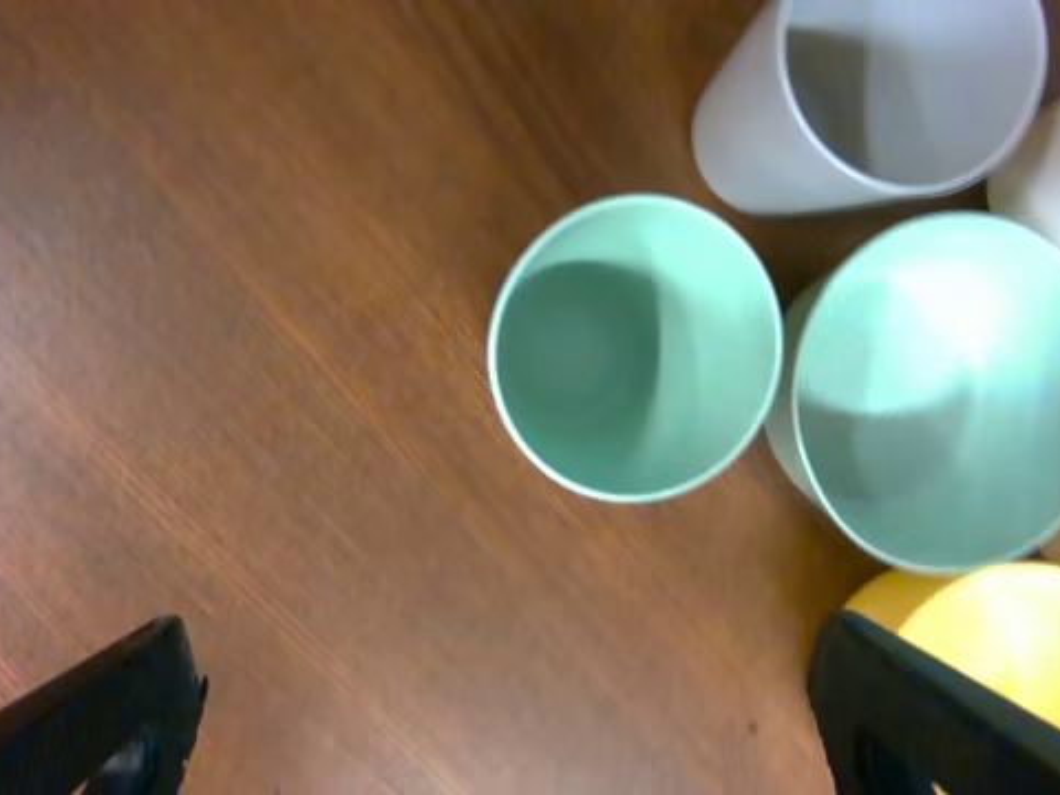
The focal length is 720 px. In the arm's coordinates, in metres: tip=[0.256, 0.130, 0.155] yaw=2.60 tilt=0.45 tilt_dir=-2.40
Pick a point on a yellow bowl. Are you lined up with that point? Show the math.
Yellow bowl: pixel (1019, 621)
Spot straight below the gripper: (445, 481)
Offset right in the picture: about 0.225 m
Offset up in the picture: about -0.055 m
Picture right, in the arm's axes = (cos(yaw), sin(yaw)) = (cos(2.60), sin(2.60)) = (-0.857, 0.516)
Picture up, in the arm's axes = (-sin(yaw), cos(yaw)) = (-0.516, -0.857)
Move = offset right * picture right + offset up * picture up = 0.225 * (-0.857, 0.516) + (-0.055) * (-0.516, -0.857) = (-0.164, 0.163) m
Target = tip + move = (0.256, 0.130) + (-0.164, 0.163) = (0.092, 0.293) m
Distance to move = sqrt((-0.164)^2 + 0.163^2) = 0.231 m
Lined up (within 0.02 m)? 0.231 >= 0.02, so no
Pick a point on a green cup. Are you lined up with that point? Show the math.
Green cup: pixel (939, 422)
Spot straight below the gripper: (445, 481)
Offset right in the picture: about 0.194 m
Offset up in the picture: about 0.022 m
Picture right, in the arm's axes = (cos(yaw), sin(yaw)) = (cos(2.60), sin(2.60)) = (-0.857, 0.516)
Picture up, in the arm's axes = (-sin(yaw), cos(yaw)) = (-0.516, -0.857)
Move = offset right * picture right + offset up * picture up = 0.194 * (-0.857, 0.516) + 0.022 * (-0.516, -0.857) = (-0.178, 0.081) m
Target = tip + move = (0.256, 0.130) + (-0.178, 0.081) = (0.078, 0.211) m
Distance to move = sqrt((-0.178)^2 + 0.081^2) = 0.196 m
Lined up (within 0.02 m)? 0.196 >= 0.02, so no
